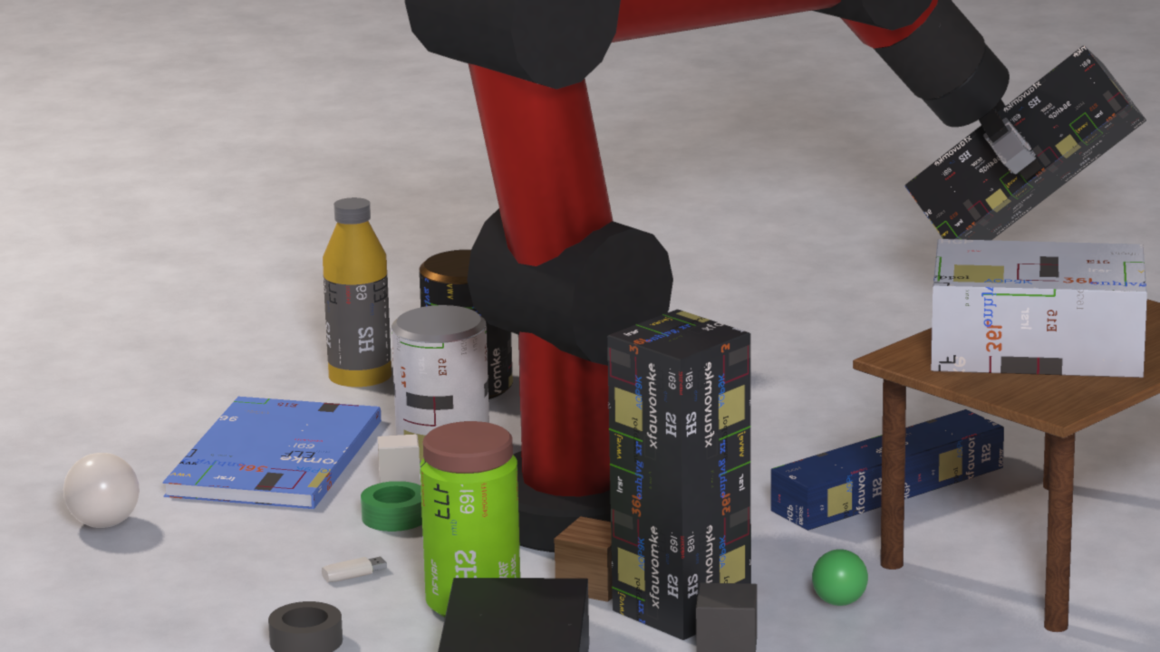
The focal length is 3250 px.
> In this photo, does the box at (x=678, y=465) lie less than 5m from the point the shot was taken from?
Yes
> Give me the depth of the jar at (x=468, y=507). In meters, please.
2.25m
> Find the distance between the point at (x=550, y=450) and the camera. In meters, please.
2.39m
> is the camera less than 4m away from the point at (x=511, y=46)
Yes
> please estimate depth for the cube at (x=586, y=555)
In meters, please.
2.31m
